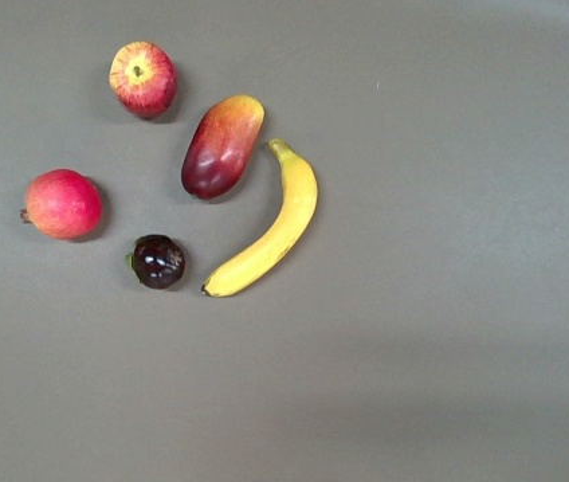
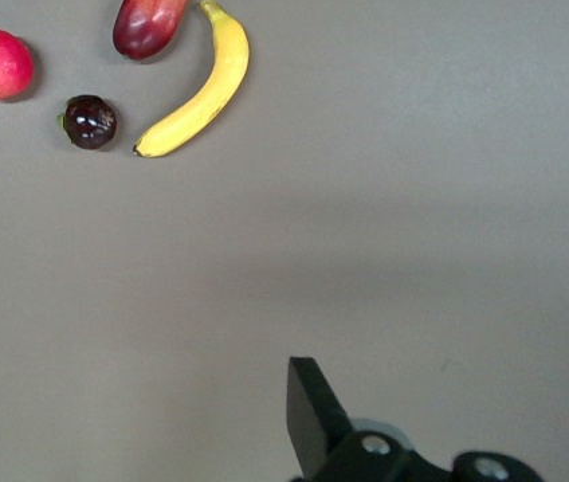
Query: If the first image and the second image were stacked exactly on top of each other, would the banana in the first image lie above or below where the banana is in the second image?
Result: below
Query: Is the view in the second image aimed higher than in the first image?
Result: no
